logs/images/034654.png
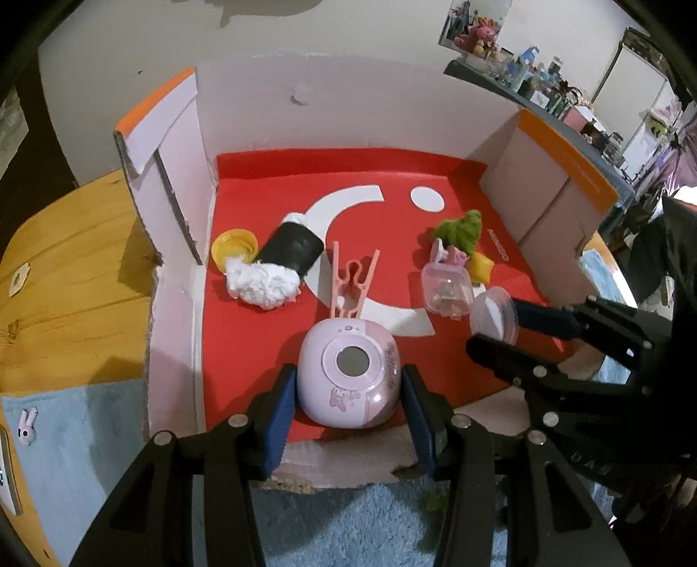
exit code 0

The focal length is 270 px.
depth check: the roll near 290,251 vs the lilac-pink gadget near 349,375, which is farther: roll
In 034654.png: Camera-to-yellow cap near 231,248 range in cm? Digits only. 15.4
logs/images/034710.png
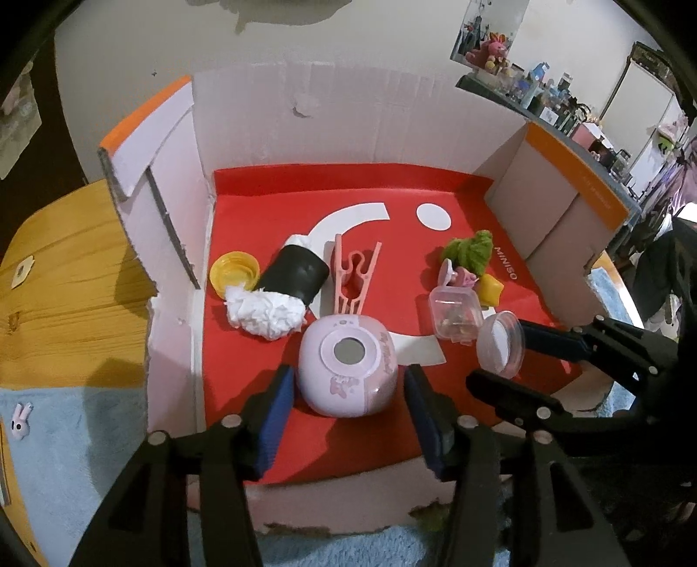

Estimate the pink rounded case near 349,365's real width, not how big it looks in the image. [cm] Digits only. 4.2
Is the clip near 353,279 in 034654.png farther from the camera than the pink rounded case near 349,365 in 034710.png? yep
